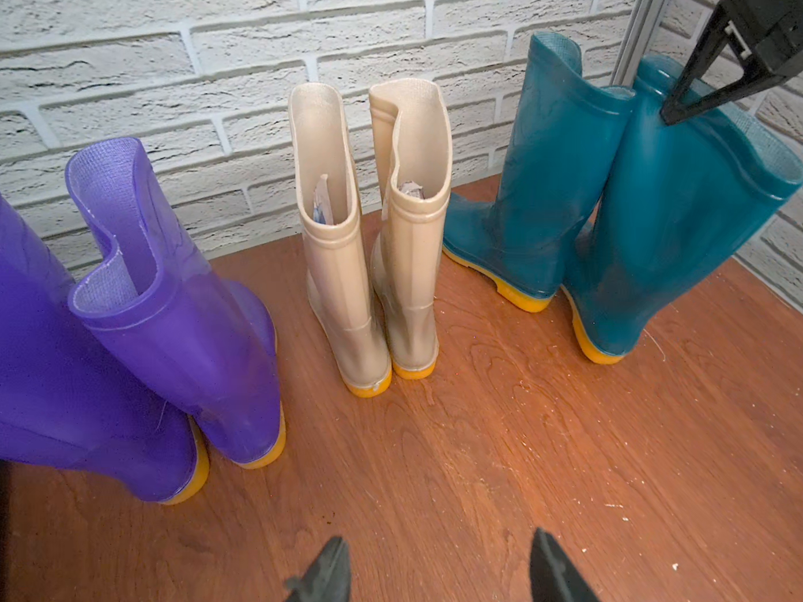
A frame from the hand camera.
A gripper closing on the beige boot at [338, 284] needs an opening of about 3.8 centimeters.
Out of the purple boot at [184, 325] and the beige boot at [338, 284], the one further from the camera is the beige boot.
